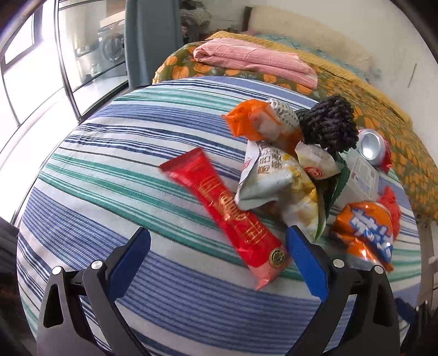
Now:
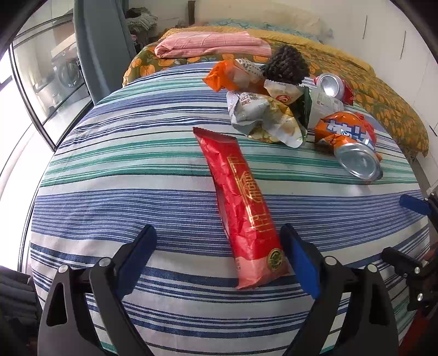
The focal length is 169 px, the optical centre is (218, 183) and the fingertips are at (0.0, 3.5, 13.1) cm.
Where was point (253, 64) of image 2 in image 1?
[291, 105]
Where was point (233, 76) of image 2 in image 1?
[259, 124]
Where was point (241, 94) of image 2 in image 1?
[264, 148]
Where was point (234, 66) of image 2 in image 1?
[263, 112]
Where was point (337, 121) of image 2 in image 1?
[366, 213]
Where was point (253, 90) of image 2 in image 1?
[282, 143]
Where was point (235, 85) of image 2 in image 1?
[260, 136]
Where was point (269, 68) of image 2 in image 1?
[309, 120]
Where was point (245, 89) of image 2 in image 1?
[272, 141]
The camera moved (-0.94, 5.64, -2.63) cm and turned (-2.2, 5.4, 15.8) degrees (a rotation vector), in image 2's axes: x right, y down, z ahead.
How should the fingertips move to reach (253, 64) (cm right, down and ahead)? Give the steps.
Same point in image 1: (291, 105)
Lens distortion: too large to triangulate
Depth by eye: about 15.8 cm
Right of the camera: about 4.1 cm
Down from the camera: about -14.0 cm
From the fingertips = (right, down, depth) - fingertips = (4.1, -14.0, 15.8) - (0.0, 3.5, 13.1) = (4.1, -17.5, 2.7) cm
Would the fingertips close on that exact spot? no
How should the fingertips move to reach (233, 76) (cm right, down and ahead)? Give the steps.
Same point in image 1: (259, 124)
Lens distortion: too large to triangulate
Depth by eye: about 15.1 cm
Right of the camera: about 1.6 cm
Down from the camera: about -11.3 cm
From the fingertips = (right, down, depth) - fingertips = (1.6, -11.3, 15.1) - (0.0, 3.5, 13.1) = (1.6, -14.8, 2.0) cm
Would the fingertips close on that exact spot? no
